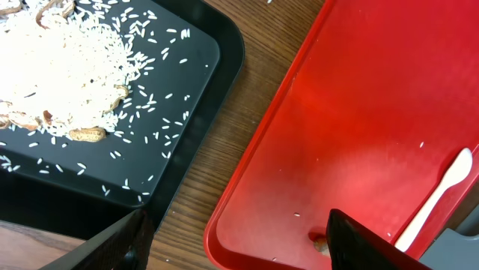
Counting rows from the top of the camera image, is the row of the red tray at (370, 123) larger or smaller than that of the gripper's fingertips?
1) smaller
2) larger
1)
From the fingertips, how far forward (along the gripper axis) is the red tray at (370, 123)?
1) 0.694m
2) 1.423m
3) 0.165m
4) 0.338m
3)
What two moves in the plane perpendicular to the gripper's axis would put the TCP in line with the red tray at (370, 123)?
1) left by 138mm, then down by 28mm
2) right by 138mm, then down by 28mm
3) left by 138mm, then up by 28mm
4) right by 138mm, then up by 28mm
2)
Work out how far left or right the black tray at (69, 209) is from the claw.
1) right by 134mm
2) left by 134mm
2)
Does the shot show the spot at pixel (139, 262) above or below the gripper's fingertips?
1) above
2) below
2)
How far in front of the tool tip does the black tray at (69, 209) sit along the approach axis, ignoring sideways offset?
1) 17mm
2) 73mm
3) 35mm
2)
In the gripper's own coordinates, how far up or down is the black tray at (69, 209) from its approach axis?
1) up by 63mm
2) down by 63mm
2)
